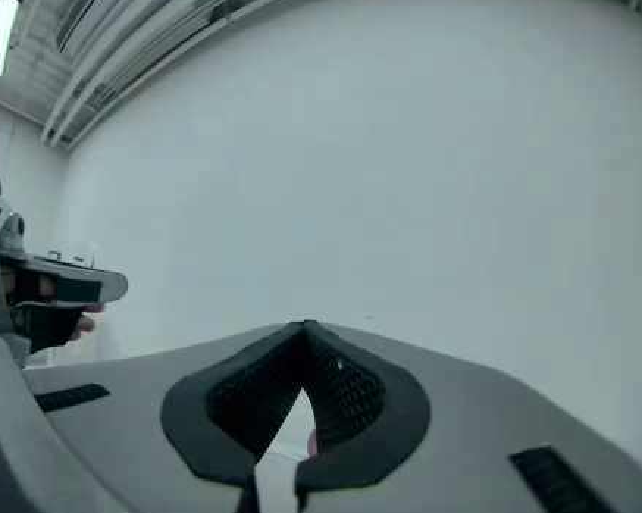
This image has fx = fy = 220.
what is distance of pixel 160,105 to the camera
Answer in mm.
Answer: 987 millimeters
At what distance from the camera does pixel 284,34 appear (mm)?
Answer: 732 millimeters
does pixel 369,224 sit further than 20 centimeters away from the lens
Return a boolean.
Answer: true
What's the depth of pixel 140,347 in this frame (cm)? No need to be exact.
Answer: 79 centimeters
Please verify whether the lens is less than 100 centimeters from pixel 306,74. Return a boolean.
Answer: true
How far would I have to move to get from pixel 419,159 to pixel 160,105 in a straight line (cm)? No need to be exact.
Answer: 152 centimeters
